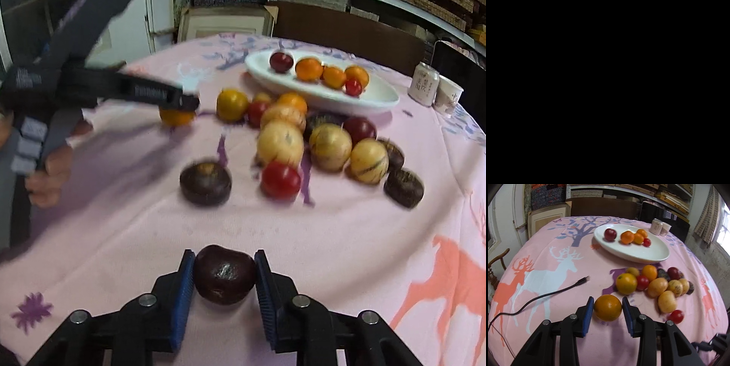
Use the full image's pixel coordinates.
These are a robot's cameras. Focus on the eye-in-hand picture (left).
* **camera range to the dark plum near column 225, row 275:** 10 centimetres
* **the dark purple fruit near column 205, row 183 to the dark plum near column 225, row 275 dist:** 8 centimetres
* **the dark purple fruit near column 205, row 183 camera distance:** 17 centimetres
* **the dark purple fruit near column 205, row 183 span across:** 4 centimetres
